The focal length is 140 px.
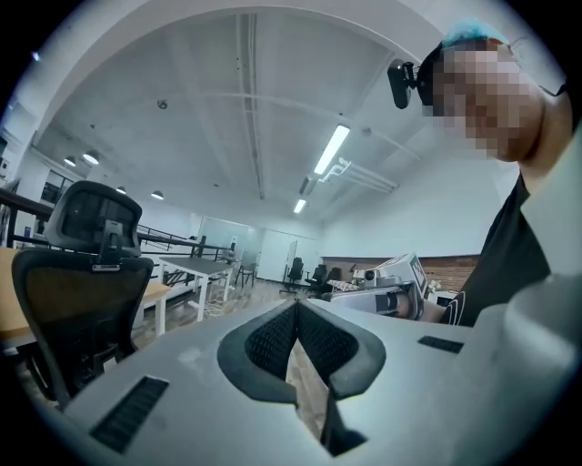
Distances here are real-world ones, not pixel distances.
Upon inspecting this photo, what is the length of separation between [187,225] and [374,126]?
6.705m

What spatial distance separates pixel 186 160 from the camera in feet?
11.529

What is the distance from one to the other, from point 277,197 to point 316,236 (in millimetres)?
2280

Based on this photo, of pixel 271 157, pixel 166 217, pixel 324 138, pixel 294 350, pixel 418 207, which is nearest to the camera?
pixel 294 350

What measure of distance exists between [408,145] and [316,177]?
1824 millimetres

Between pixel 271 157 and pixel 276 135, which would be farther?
pixel 271 157

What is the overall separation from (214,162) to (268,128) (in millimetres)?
2332

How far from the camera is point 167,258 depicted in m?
1.574

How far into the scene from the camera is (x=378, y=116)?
4.832 ft

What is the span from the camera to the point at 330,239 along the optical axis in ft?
16.217

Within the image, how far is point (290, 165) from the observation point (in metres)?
3.282

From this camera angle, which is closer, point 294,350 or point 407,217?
point 294,350

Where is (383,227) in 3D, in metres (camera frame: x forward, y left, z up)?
(2.468, -1.807, 0.103)

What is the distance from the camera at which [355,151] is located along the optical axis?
2.189 meters

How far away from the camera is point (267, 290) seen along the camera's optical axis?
4.004 m

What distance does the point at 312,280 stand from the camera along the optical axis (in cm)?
468.4

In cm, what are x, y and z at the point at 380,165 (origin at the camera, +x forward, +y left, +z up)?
(230.5, -173.7, 133.4)

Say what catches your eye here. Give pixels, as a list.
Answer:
- chair [76, 300]
